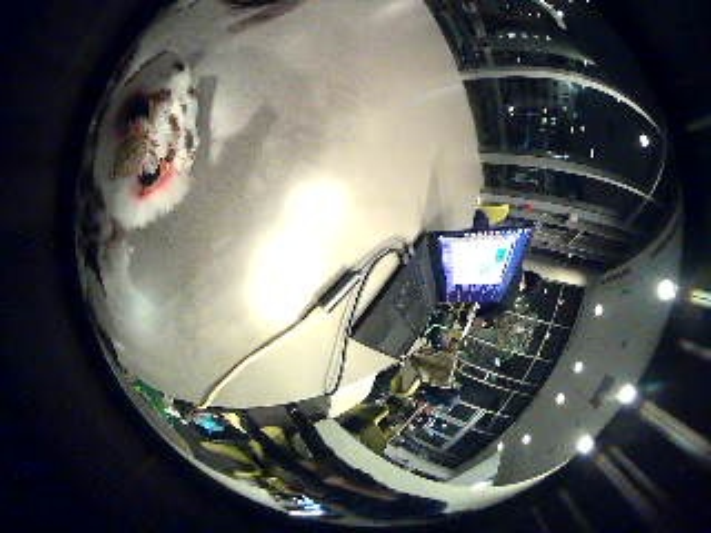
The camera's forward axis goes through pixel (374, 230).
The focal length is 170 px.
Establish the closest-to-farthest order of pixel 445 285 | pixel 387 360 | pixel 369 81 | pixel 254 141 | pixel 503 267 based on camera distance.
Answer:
pixel 254 141 → pixel 369 81 → pixel 503 267 → pixel 387 360 → pixel 445 285

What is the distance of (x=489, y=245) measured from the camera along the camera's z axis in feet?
1.02

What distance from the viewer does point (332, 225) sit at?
0.18 m

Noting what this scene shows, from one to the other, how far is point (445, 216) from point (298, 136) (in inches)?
16.21

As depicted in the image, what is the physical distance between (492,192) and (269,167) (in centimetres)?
343.4

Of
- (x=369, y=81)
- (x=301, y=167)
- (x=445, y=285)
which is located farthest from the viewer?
(x=445, y=285)

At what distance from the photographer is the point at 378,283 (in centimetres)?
26.7

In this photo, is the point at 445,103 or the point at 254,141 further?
the point at 445,103

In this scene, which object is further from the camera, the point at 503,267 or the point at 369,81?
the point at 503,267

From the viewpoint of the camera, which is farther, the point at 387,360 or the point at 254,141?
the point at 387,360

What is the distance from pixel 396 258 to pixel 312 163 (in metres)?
0.21

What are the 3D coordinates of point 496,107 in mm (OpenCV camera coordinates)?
(2302, -2188, 2323)

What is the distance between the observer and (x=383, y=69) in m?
0.19

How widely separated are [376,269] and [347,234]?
0.09 meters

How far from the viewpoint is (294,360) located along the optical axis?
0.532 feet

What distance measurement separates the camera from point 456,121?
414 millimetres

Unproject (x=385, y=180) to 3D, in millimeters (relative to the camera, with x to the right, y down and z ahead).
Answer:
(13, -59, 237)

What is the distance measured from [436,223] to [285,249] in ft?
1.16

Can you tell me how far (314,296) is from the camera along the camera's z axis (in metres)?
0.18

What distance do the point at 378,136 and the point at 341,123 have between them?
2.46 inches

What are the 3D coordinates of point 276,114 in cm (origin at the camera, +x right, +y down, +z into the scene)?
(-8.7, -9.4, 11.5)

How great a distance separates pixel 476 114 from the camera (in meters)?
1.93

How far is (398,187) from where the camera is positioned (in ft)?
0.86
